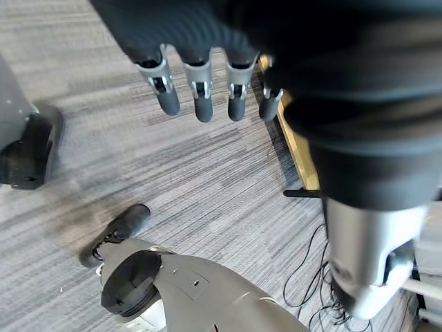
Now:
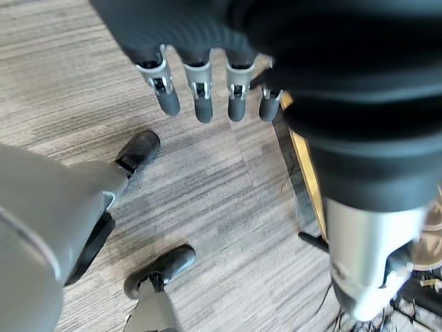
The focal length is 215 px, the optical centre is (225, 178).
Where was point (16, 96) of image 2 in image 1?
[54, 53]
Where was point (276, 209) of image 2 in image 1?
[265, 170]
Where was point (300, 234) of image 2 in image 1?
[285, 191]
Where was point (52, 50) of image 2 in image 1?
[86, 22]
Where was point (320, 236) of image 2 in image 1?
[302, 188]
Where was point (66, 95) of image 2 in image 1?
[97, 59]
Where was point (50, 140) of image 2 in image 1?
[83, 93]
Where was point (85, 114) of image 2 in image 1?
[112, 75]
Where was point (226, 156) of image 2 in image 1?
[224, 123]
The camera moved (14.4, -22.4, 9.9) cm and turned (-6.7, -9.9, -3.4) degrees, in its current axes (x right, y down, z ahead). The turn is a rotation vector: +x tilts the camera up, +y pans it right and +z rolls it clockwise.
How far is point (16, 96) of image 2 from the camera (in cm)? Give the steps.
In image 1: (54, 53)
Lens distortion: small
Without the rotation = (54, 53) rotated by (6.7, 9.9, 3.4) degrees = (106, 25)
Shift in x = 106 - 16 = 90 px
Pixels from centre = 106 - 225 = -119 px
Depth = (focal length * move right - pixels from centre * move ahead) / shift = (215 * 14.4 - (-119) * 9.9) / 90 = (3096 - (-1178.1)) / 90 = 4274.1 / 90 = 47.5 cm
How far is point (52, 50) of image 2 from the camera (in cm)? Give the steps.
In image 1: (86, 22)
Lens distortion: small
Without the rotation = (86, 22) rotated by (6.7, 9.9, 3.4) degrees = (133, -10)
Shift in x = 133 - 52 = 81 px
Pixels from centre = 133 - 225 = -92 px
Depth = (focal length * move right - pixels from centre * move ahead) / shift = (215 * 14.4 - (-92) * 9.9) / 81 = (3096 - (-910.8)) / 81 = 4006.8 / 81 = 49.5 cm
